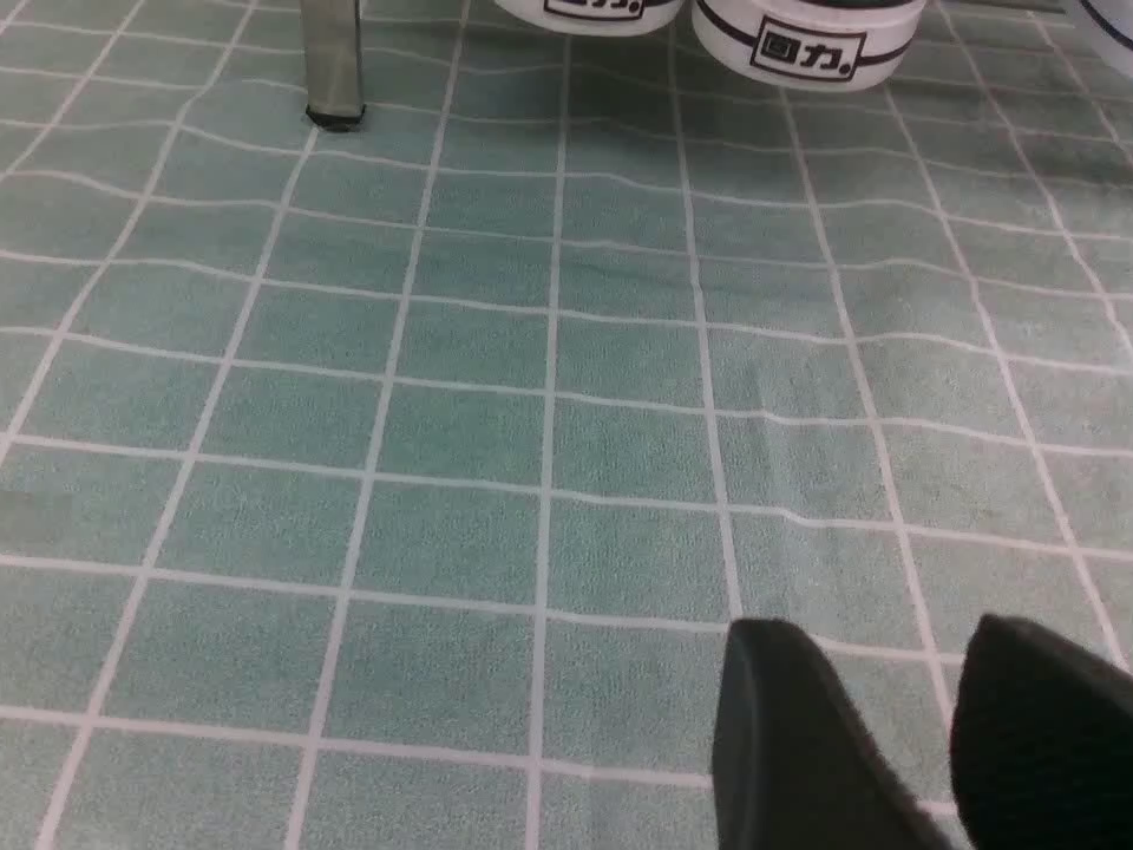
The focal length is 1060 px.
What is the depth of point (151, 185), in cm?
37.8
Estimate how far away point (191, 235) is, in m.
0.36
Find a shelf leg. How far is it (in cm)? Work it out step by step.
Pixel: (334, 60)
Edges: (305, 67), (361, 64)
Apparent size = sqrt((361 - 305)**2 + (67 - 64)**2) = 56 px
Physical size ~ 2.1 cm
Depth = focal length * physical size / apparent size = 1060 * 2.1 / 56 = 39.8 cm
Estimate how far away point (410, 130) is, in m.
0.42
